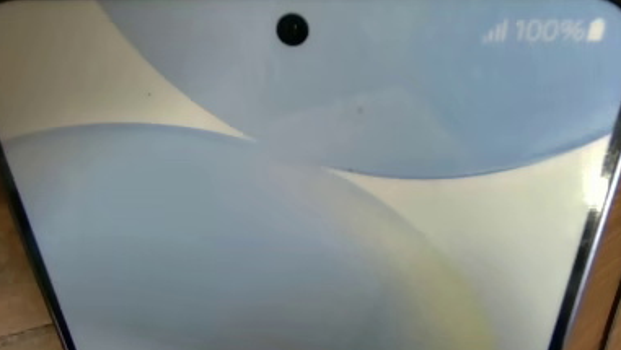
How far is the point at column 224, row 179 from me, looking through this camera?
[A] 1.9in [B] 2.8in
B
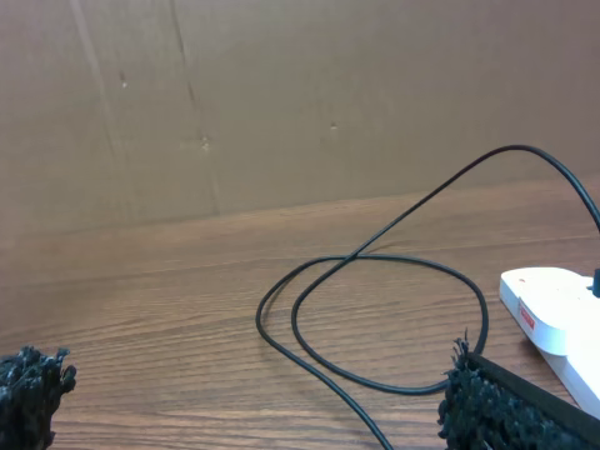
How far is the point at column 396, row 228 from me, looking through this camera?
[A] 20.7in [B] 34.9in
A
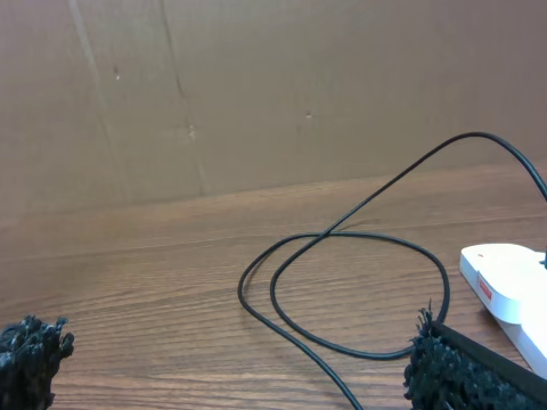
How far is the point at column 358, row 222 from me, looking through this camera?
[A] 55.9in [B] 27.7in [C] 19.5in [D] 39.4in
C
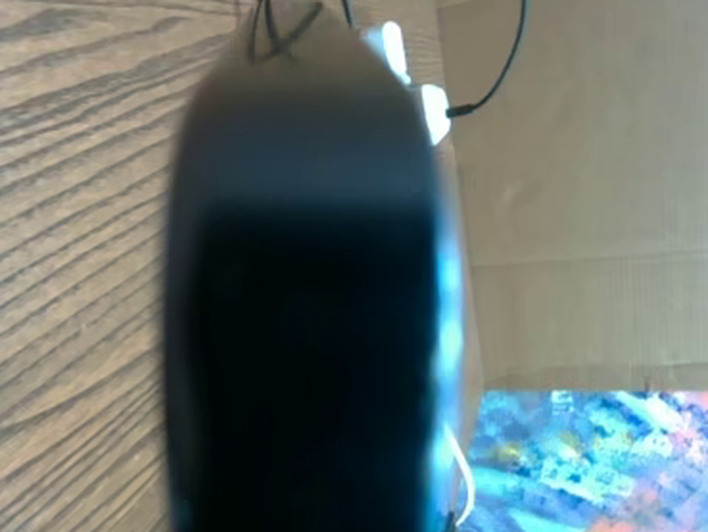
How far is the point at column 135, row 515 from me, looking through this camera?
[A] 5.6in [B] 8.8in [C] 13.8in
B
